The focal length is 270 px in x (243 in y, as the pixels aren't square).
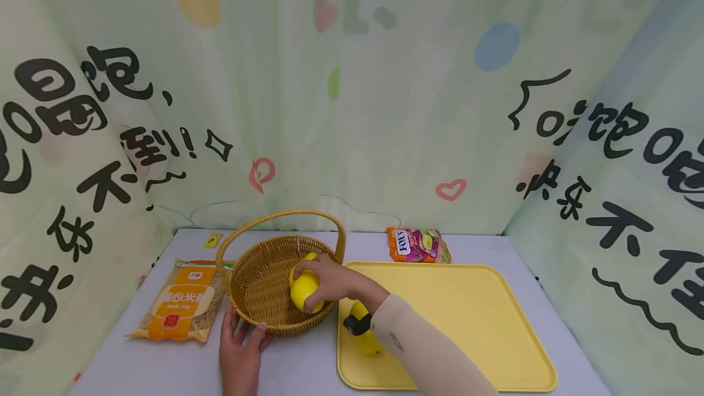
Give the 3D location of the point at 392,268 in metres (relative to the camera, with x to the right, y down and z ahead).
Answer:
(0.126, 0.201, 0.680)

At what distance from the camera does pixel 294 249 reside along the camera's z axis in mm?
710

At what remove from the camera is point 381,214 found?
2.585 ft

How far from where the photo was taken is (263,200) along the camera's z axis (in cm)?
73.3

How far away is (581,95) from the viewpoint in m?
0.540

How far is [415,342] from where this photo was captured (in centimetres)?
40.4

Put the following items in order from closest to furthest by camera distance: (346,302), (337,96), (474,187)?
(337,96) → (346,302) → (474,187)

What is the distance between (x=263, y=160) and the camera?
0.681 metres

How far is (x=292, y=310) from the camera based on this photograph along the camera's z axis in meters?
0.604

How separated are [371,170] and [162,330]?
589 mm

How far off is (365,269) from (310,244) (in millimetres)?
154

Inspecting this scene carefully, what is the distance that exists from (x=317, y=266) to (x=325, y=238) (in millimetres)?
307

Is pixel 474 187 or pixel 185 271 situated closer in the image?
pixel 185 271

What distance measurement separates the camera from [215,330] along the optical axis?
564 millimetres

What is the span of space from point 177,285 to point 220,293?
98mm

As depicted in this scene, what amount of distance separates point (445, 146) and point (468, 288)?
15.27 inches

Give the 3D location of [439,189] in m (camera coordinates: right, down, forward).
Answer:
(0.262, -0.025, 0.726)

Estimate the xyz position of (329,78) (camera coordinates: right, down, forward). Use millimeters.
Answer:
(-26, -258, 525)

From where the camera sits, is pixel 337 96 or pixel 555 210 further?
pixel 555 210

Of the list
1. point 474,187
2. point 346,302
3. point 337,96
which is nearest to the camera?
point 337,96

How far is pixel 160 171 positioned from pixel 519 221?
39.20 inches

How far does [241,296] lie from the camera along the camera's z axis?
2.036 feet
